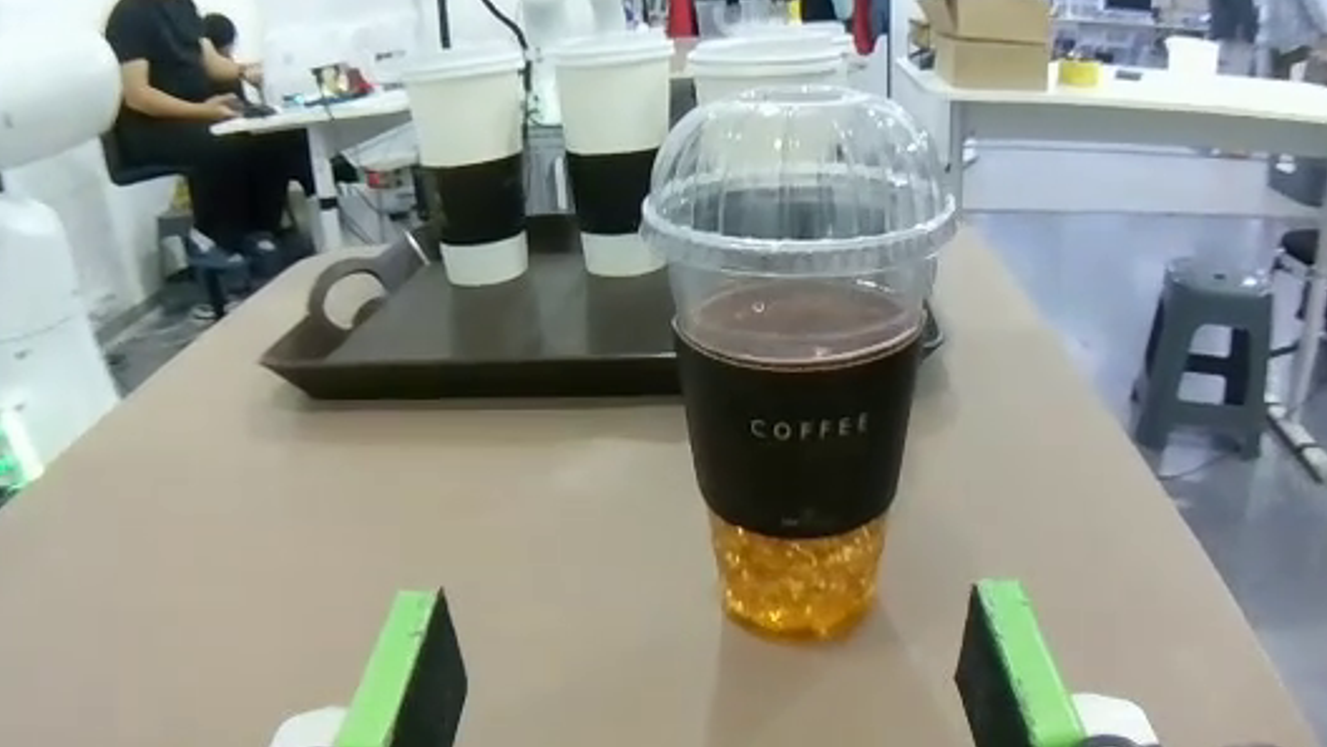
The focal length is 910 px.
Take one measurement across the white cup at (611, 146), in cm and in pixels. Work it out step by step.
Real span ~ 17.1 cm
Edges: (611, 33), (611, 275)
Span in the image = 275 - 33 = 242 px
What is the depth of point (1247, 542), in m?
1.66
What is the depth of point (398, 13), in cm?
233.1
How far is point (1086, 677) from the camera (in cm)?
27.3
